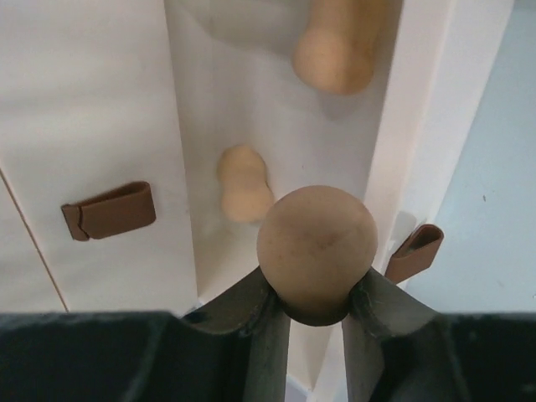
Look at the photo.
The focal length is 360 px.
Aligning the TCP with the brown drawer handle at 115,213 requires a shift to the left.
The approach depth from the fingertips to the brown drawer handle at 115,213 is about 0.022 meters.
